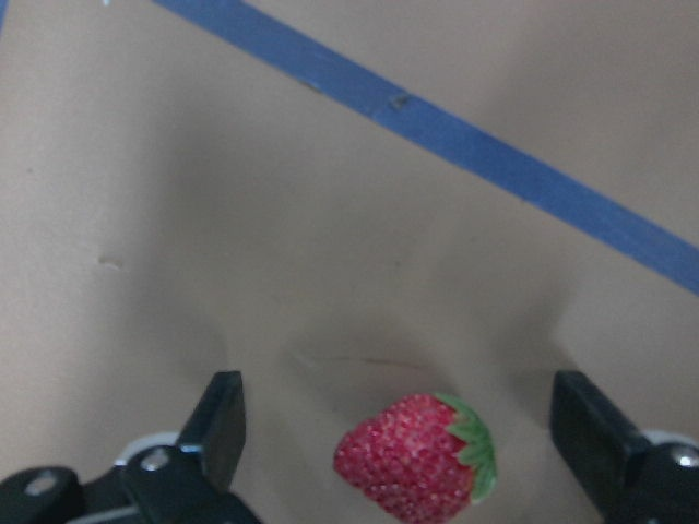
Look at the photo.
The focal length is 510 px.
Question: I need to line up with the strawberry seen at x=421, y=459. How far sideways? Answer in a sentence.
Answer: In the left-right direction, the strawberry seen at x=421, y=459 is displaced from the claw by 0.5 cm right.

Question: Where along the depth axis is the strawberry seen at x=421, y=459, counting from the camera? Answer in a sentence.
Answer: In this image, the depth of the strawberry seen at x=421, y=459 is roughly 12.5 cm.

